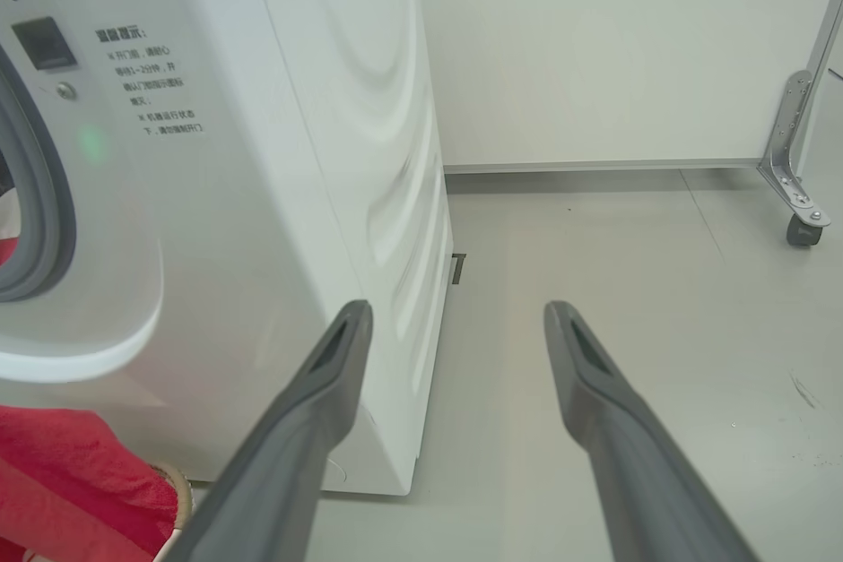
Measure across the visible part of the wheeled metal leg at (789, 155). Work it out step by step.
Actual size: about 25.3 cm
Opposite edges: (782, 97), (800, 245)
Apparent size = sqrt((800 - 782)^2 + (245 - 97)^2) = 149 px
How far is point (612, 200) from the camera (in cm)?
89.1
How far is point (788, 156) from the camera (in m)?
0.771
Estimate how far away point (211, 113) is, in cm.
19.4
